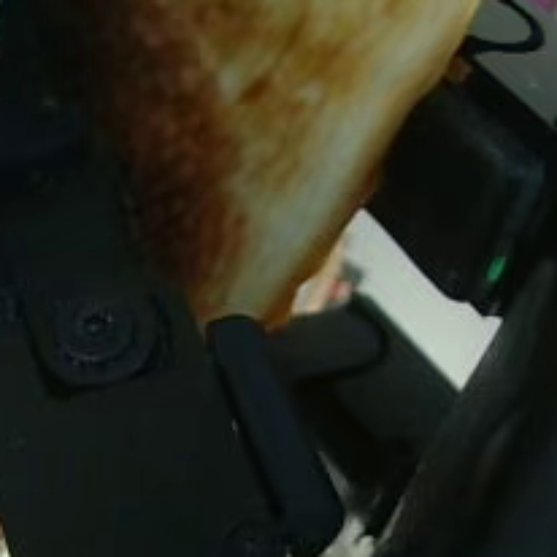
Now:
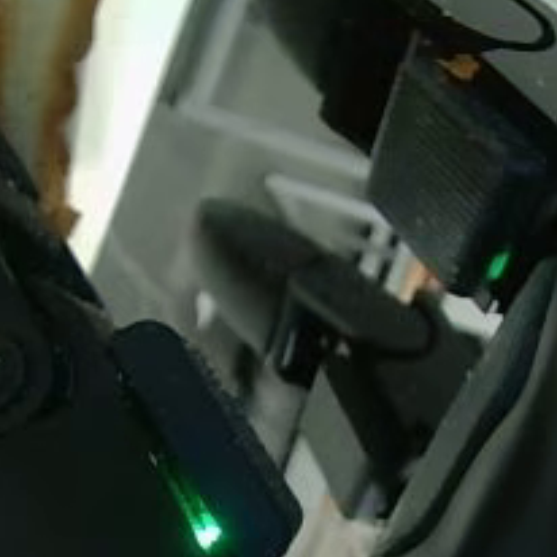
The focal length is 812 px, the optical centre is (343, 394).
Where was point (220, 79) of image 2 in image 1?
hidden
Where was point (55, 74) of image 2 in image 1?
[279, 292]
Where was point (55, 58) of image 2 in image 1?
[283, 280]
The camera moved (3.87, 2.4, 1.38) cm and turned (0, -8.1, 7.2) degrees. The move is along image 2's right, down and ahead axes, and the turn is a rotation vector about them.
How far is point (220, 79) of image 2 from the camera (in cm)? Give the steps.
Same point in image 1: hidden, so can't triangulate
Estimated depth: about 230.8 cm
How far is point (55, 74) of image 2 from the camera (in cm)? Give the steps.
Same point in image 1: (279, 292)
Lens distortion: small
Corrected for the turn = (279, 292) rotated by (0, 8.1, -7.2) degrees = (381, 294)
Shift in x = 381 - 55 = 326 px
Pixels from centre = 381 - 343 = 38 px
Depth = (focal length * move right - pixels from centre * move ahead) / shift = (812 * 3.87 - 38 * 1.38) / 326 = (3142.44 - 52.44) / 326 = 3090 / 326 = 9.5 cm
